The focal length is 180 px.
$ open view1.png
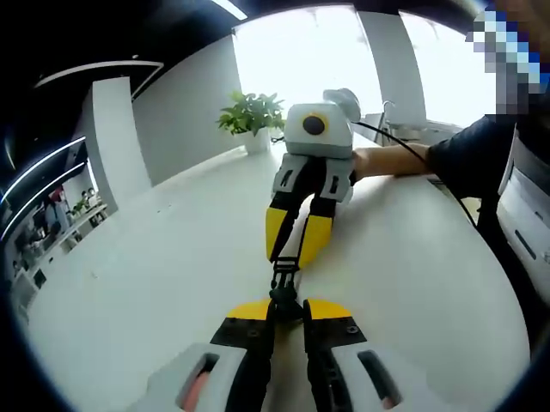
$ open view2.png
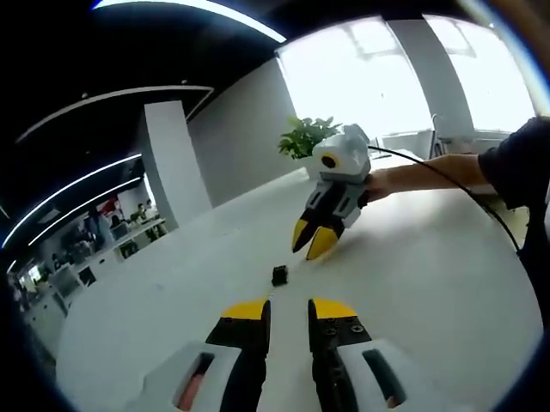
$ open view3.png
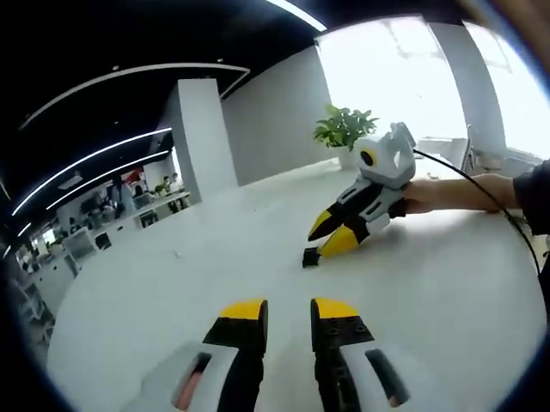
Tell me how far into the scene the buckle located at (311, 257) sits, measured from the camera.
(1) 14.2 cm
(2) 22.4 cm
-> (2)
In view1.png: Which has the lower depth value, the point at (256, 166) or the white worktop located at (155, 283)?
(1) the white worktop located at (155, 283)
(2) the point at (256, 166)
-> (1)
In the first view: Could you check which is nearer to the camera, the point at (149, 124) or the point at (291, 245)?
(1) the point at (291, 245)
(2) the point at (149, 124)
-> (1)
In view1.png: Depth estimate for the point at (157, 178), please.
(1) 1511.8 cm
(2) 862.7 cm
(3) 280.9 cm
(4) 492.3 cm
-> (3)
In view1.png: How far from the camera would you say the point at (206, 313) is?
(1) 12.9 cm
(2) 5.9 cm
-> (1)
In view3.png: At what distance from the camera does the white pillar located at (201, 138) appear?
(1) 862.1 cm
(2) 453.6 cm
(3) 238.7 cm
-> (3)
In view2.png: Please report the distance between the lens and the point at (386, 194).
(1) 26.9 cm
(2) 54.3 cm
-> (1)
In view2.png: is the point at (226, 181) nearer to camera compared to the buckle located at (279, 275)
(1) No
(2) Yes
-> (1)
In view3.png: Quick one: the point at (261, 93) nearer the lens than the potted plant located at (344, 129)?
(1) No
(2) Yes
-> (1)
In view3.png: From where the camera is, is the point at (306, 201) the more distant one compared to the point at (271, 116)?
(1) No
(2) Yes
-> (1)
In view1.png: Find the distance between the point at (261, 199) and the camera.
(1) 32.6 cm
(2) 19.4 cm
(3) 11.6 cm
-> (1)
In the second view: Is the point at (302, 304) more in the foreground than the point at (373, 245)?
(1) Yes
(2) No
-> (1)
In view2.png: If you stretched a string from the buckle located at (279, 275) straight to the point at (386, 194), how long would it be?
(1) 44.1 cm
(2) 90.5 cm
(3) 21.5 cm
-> (3)
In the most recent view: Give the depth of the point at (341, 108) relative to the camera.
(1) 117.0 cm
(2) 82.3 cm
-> (2)
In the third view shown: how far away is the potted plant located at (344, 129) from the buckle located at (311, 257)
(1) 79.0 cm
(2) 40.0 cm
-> (1)
